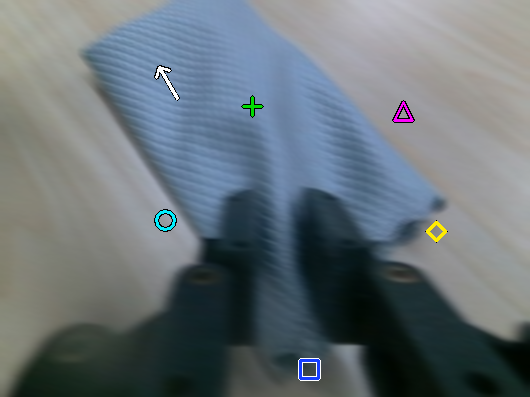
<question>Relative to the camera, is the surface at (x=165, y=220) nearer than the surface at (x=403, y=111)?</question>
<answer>yep</answer>
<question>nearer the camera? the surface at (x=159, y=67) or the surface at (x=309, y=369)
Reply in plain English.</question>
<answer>It's the surface at (x=309, y=369).</answer>
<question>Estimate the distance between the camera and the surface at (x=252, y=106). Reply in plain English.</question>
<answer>Close to 117 millimeters.</answer>
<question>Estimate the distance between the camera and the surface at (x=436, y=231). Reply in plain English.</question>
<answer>I'd estimate 111 millimeters.</answer>
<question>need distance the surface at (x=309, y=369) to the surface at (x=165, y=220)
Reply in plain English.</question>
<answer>About 64 millimeters.</answer>
